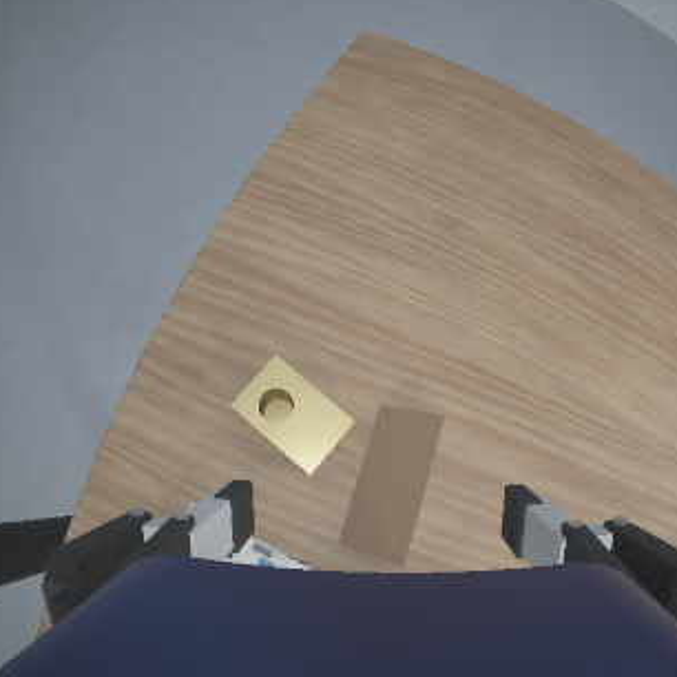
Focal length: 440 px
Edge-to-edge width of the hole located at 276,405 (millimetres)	26 mm
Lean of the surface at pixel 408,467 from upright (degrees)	57°
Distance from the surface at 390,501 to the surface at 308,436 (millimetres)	90 mm
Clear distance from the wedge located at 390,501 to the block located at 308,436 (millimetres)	20 mm
